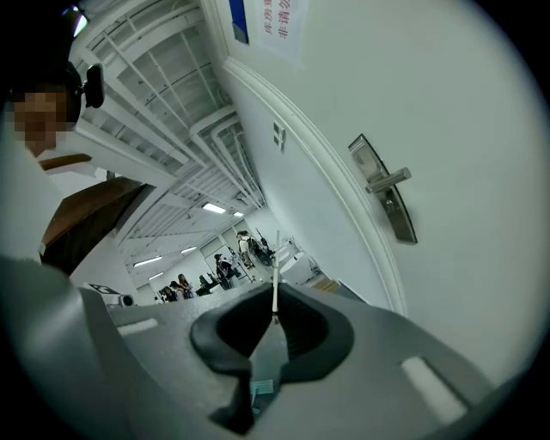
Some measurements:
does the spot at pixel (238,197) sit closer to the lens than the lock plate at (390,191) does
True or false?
false
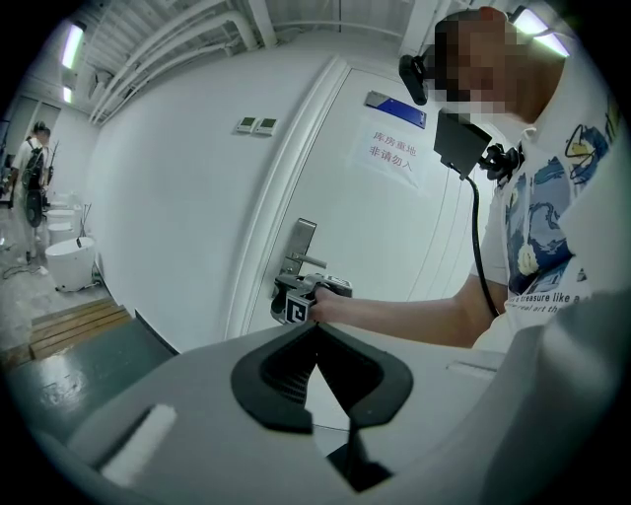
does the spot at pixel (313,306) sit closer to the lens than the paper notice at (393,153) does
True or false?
true
